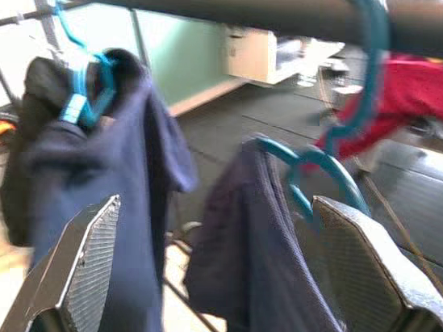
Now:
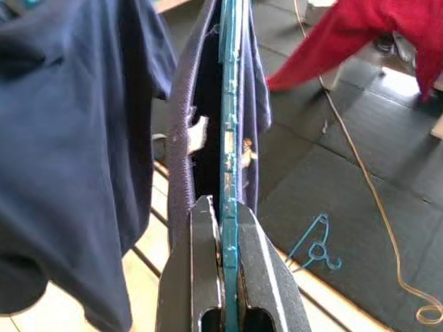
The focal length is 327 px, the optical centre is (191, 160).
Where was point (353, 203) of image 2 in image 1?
hidden
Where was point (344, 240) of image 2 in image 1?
out of view
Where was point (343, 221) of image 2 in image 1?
hidden
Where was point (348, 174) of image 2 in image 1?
hidden
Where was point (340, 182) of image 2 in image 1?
hidden
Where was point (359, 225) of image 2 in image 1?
hidden
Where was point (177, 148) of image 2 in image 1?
moved
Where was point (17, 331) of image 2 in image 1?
out of view
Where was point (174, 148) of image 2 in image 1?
moved
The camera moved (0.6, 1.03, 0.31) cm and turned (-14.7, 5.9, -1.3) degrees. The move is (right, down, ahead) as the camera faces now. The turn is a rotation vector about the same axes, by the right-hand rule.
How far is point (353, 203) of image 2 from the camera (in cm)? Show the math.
Match in image 1: hidden, so can't triangulate
Estimated depth ≈ 104.5 cm
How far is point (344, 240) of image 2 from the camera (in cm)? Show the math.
Match in image 1: out of view, so can't triangulate
Estimated depth ≈ 95.6 cm
